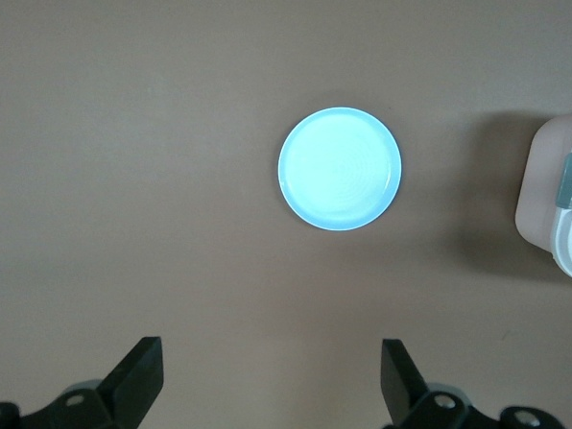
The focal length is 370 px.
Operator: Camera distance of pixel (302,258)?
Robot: Pixel (302,258) sits 60.7 cm from the camera.
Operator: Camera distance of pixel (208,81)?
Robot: Pixel (208,81) sits 57.3 cm from the camera.
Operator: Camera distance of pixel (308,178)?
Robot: Pixel (308,178) sits 58.4 cm from the camera.
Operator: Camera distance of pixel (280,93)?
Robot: Pixel (280,93) sits 57.0 cm from the camera.
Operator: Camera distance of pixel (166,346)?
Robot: Pixel (166,346) sits 64.3 cm from the camera.
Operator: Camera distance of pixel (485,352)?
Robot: Pixel (485,352) sits 61.4 cm from the camera.
